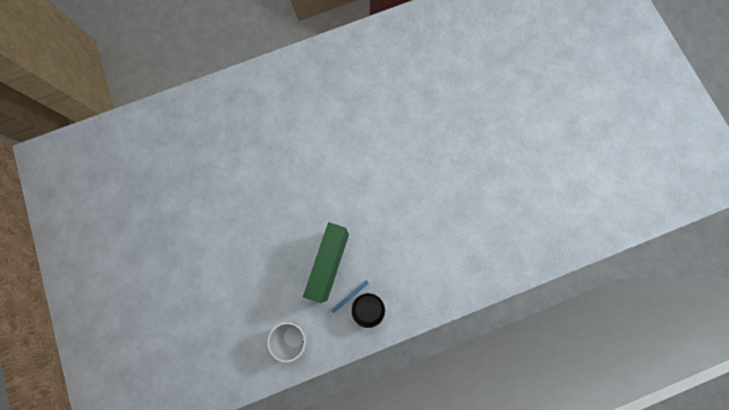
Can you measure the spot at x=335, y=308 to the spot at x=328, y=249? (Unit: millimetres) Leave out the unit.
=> 192
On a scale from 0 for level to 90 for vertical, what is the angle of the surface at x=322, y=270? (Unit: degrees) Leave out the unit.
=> 1
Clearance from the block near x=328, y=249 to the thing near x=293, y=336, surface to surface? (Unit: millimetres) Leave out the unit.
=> 69
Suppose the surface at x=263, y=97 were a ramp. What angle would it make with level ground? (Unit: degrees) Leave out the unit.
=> 0
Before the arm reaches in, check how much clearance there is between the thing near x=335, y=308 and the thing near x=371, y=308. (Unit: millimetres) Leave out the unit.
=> 11
